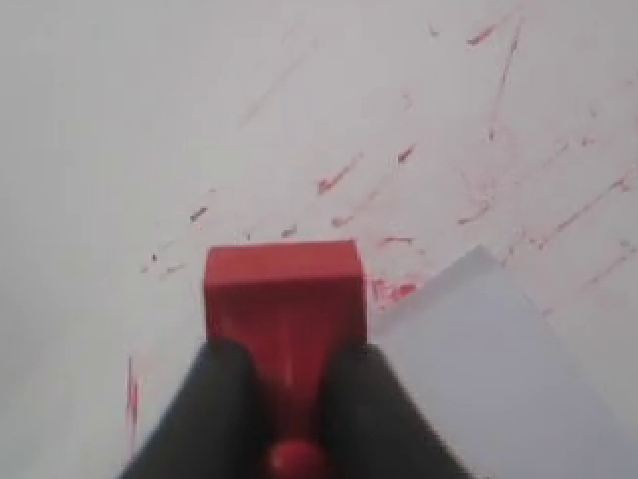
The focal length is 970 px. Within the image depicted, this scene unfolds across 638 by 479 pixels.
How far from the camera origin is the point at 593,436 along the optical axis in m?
0.266

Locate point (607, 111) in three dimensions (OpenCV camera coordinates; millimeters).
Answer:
(79, -35, 271)

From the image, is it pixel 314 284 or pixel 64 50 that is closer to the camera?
pixel 314 284

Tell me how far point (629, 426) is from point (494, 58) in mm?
107

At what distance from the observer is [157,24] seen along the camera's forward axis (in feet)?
1.038

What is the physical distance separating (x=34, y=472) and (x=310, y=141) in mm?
142

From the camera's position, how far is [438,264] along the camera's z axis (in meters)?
0.282

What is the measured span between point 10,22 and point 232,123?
0.309ft

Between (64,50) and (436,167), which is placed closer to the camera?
(436,167)

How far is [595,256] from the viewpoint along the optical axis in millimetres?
269

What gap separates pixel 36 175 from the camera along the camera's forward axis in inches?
12.92

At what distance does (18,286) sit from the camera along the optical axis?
12.90 inches

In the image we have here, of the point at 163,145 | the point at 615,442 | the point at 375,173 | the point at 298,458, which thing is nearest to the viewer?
the point at 298,458

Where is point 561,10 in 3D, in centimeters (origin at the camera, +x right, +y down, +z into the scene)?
(6.8, -6.4, 27.6)

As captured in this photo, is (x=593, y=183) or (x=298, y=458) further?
(x=593, y=183)

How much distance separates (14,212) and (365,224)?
0.408ft

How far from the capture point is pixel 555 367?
0.886 ft

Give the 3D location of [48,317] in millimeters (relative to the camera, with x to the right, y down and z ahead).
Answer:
(-90, 26, 323)

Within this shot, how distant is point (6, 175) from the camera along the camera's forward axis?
1.089ft

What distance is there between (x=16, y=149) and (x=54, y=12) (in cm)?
4.9

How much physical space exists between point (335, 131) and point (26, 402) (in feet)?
0.450

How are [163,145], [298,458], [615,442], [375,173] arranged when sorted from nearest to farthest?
[298,458]
[615,442]
[375,173]
[163,145]

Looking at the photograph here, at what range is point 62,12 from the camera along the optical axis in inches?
12.95
